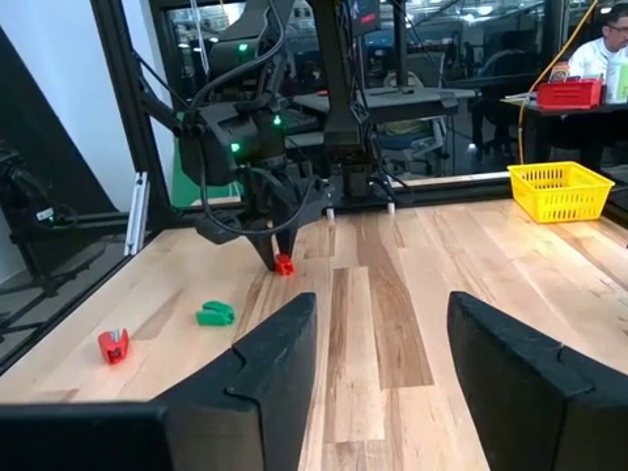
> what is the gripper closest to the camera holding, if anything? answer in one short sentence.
it isn't holding anything.
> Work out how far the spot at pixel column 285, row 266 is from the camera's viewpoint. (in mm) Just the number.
560
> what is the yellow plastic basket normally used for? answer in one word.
storage
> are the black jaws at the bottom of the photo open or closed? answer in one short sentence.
the jaws are open.
